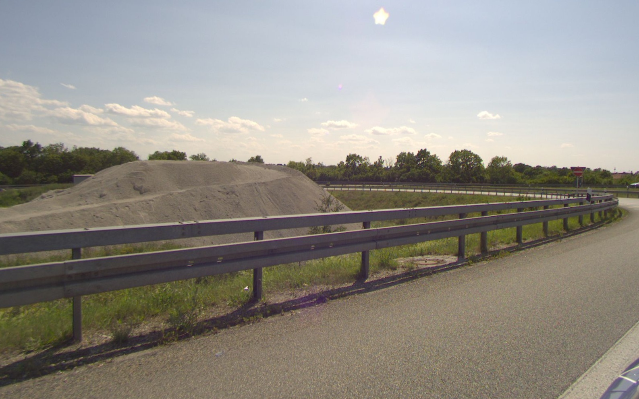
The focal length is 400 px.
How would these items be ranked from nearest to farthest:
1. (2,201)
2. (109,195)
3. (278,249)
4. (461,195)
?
1. (278,249)
2. (109,195)
3. (461,195)
4. (2,201)

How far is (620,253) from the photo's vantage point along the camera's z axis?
8.35 meters

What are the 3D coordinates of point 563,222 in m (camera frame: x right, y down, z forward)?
(8.27, 0.74, 13.84)

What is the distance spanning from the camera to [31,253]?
27790 mm

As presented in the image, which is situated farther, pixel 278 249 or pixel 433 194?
pixel 433 194

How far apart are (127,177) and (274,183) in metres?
16.7

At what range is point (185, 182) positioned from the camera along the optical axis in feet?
157

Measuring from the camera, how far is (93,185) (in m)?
43.2

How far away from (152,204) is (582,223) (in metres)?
33.9

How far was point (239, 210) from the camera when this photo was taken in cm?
4127

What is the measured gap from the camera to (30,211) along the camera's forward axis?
3655 centimetres

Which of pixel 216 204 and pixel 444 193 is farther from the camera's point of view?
pixel 444 193

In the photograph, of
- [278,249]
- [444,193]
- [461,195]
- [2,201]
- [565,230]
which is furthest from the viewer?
[2,201]

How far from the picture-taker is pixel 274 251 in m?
38.1

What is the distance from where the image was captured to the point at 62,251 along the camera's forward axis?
29.2m

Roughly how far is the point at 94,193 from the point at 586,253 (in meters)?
44.6

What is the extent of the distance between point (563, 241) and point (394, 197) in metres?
68.1

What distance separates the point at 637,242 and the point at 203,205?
35492 mm

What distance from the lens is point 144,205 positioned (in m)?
36.7

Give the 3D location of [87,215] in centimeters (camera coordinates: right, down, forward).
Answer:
(-1929, 128, 3284)

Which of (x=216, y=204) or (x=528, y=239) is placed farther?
(x=216, y=204)

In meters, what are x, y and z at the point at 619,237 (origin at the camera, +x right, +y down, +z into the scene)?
(7.89, 0.96, 10.81)

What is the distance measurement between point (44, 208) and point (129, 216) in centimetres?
1007
